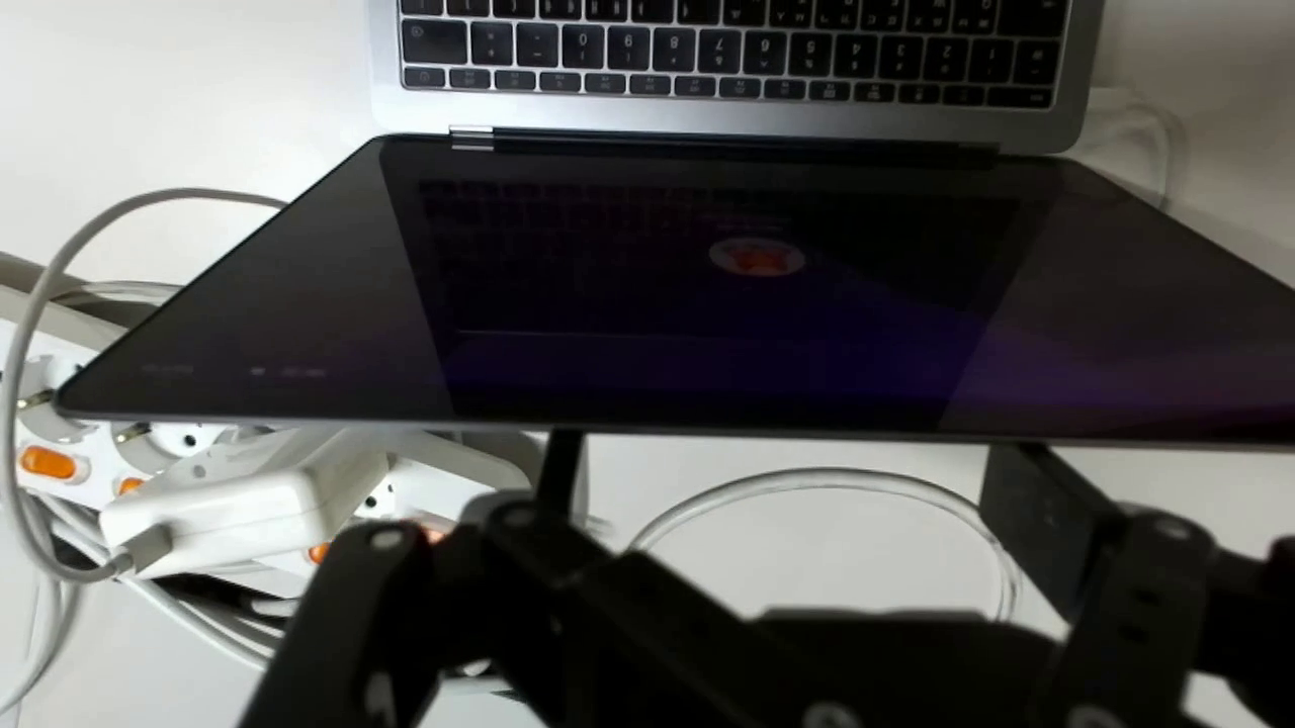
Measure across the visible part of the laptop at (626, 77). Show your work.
True span ~ 30.1 cm
Opposite edges: (372, 77), (1090, 77)
Span in the image = 1090 - 372 = 718 px
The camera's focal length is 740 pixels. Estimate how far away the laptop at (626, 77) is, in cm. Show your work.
Distance = focal length * true span / span in the image = 740 * 30.1 / 718 = 31.0 cm
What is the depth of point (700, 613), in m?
0.087
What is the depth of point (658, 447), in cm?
36.5
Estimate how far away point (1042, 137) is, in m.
0.317
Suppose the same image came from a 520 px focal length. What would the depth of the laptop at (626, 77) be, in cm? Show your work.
Distance = focal length * true span / span in the image = 520 * 30.1 / 718 = 21.8 cm
